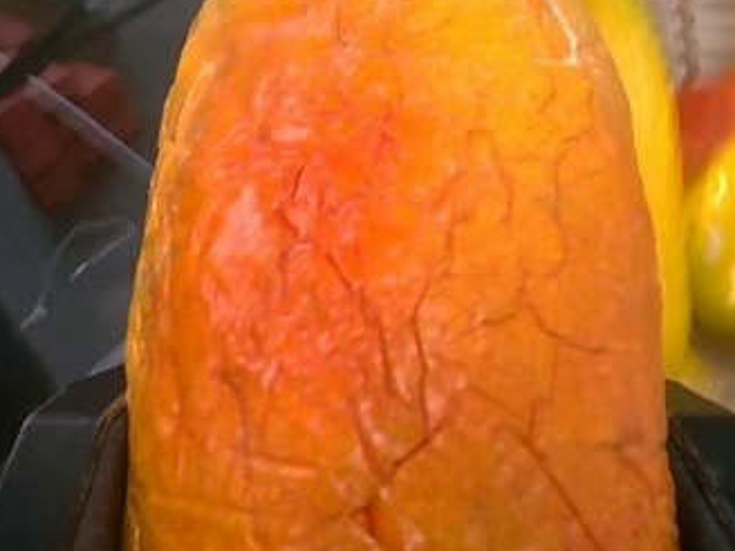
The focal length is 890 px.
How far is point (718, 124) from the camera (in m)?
0.255
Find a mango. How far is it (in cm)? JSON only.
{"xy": [411, 399], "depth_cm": 5.9}
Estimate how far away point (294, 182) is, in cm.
6.6
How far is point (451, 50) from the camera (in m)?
0.069
